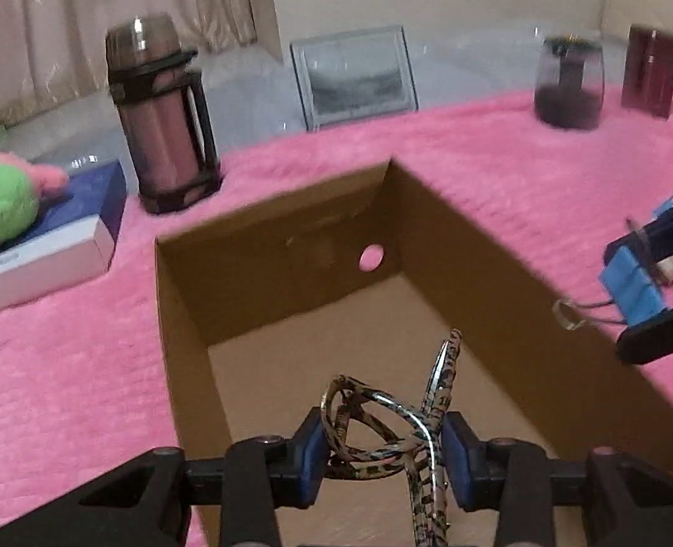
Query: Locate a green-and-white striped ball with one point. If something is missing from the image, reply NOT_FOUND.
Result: NOT_FOUND
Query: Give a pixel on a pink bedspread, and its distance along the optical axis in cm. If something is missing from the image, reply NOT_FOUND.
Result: (x=55, y=348), 46.6cm
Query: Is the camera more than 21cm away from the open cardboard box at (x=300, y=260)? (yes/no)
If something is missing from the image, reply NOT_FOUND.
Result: yes
